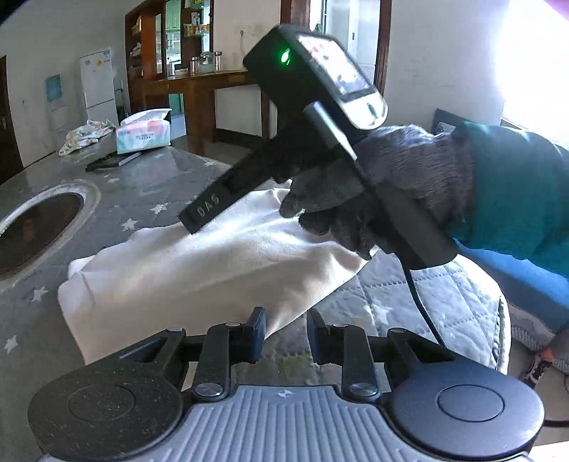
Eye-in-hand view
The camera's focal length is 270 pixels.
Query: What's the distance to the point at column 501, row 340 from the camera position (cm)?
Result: 16.8 centimeters
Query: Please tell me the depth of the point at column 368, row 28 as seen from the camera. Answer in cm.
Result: 267.5 centimeters
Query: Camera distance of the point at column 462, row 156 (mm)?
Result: 124 millimeters
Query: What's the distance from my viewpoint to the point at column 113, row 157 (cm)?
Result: 46.0 centimeters
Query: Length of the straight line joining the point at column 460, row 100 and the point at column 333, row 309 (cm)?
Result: 158.3 centimeters
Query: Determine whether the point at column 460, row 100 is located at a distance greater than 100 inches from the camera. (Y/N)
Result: N
